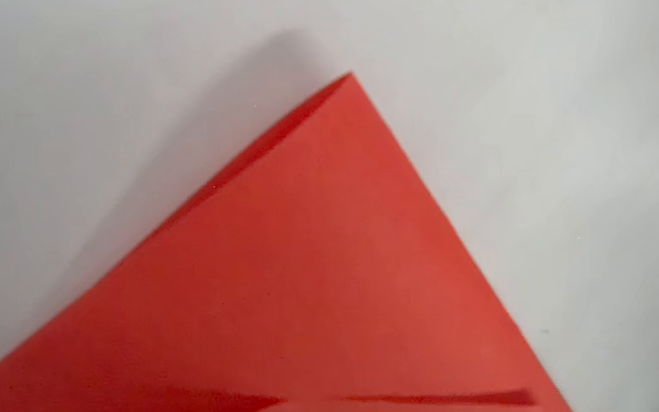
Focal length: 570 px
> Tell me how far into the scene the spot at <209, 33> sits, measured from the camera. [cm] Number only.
8.1
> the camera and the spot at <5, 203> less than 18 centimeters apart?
Yep
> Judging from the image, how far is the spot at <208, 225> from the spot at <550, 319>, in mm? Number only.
66
